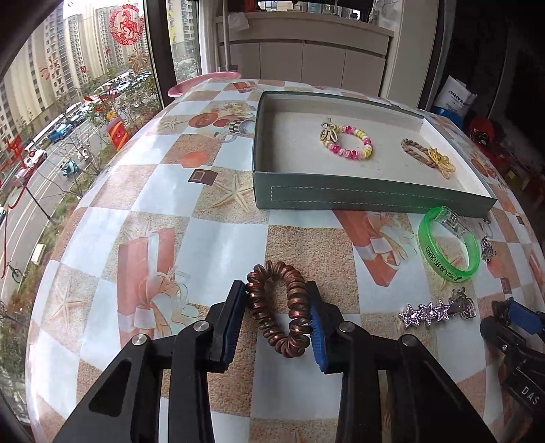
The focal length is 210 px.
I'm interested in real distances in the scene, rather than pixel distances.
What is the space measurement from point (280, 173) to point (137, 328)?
0.14 meters

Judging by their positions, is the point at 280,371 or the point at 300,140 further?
the point at 300,140

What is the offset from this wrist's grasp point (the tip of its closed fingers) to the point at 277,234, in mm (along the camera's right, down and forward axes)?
(2, -34, 22)

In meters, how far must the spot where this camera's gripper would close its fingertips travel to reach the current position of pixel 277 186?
0.07

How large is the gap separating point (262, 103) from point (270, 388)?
0.963 feet

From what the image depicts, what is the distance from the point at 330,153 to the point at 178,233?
0.17m

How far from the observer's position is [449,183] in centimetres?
19.8

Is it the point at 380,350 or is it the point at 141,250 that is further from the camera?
the point at 141,250

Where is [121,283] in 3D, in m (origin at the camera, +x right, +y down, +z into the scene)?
(-0.111, 0.036, 0.119)

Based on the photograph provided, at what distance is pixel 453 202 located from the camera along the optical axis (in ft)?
0.50

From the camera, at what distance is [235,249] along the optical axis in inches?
5.70

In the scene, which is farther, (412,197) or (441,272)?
(412,197)

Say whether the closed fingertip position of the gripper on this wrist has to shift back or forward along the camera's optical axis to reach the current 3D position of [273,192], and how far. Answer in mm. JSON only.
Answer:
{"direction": "forward", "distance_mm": 20}

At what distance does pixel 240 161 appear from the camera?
0.20m

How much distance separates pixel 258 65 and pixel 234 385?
160.3 cm

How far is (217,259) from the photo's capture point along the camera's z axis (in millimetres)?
139

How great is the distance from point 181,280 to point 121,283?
5.0 centimetres

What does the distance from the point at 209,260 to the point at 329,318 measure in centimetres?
8.9

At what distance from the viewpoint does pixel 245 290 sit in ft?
0.39

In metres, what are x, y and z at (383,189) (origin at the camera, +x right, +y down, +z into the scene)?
(0.083, -0.034, 0.145)

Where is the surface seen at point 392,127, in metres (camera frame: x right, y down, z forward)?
(0.196, -0.177, 0.279)

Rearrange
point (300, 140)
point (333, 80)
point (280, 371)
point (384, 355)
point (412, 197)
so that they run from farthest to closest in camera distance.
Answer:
1. point (333, 80)
2. point (300, 140)
3. point (412, 197)
4. point (280, 371)
5. point (384, 355)

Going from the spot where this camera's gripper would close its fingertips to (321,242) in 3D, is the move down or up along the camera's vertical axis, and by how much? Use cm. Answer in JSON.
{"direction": "up", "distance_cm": 2.8}

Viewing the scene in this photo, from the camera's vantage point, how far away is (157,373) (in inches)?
2.33

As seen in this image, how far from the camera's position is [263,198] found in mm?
156

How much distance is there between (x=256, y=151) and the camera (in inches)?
6.34

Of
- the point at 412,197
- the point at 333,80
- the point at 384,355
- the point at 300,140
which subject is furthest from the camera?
the point at 333,80
